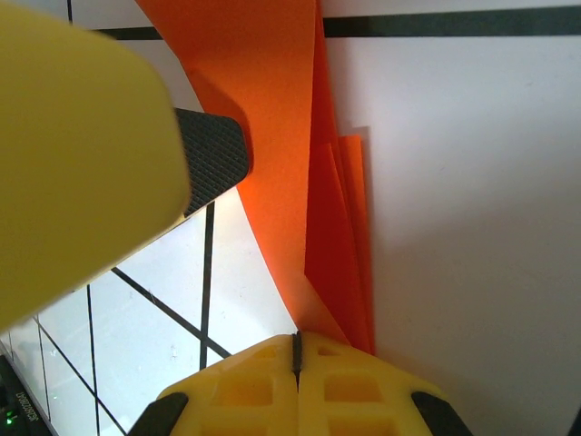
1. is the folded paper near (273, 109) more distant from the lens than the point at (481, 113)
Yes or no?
yes
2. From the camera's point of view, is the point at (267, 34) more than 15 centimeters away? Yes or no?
no
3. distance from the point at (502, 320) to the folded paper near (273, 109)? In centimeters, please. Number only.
6.5
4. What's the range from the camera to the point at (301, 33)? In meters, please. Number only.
0.077
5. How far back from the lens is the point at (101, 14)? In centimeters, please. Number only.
13.6
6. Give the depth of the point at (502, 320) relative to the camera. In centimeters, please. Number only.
6.5
